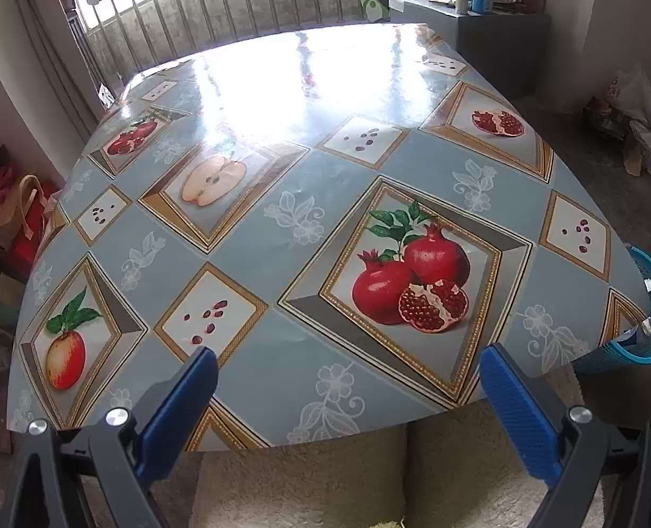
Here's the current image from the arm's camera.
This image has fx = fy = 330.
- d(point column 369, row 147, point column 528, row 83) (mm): 1256
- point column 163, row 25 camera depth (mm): 1592
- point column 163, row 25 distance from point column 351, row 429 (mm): 2512
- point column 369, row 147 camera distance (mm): 283
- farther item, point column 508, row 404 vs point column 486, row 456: point column 486, row 456
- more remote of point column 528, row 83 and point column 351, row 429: point column 528, row 83
